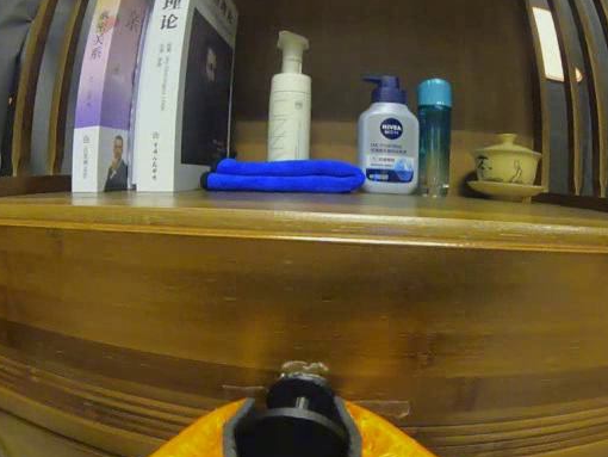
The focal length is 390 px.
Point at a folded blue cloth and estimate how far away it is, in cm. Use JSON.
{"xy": [284, 175], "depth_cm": 32.9}
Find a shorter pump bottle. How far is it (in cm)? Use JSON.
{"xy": [389, 140], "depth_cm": 36.1}
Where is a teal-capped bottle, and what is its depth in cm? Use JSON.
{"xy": [435, 133], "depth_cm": 36.9}
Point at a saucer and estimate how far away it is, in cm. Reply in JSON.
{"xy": [507, 191], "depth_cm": 37.1}
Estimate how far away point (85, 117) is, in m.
0.281
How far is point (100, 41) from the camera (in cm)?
26.7
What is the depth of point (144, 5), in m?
0.294
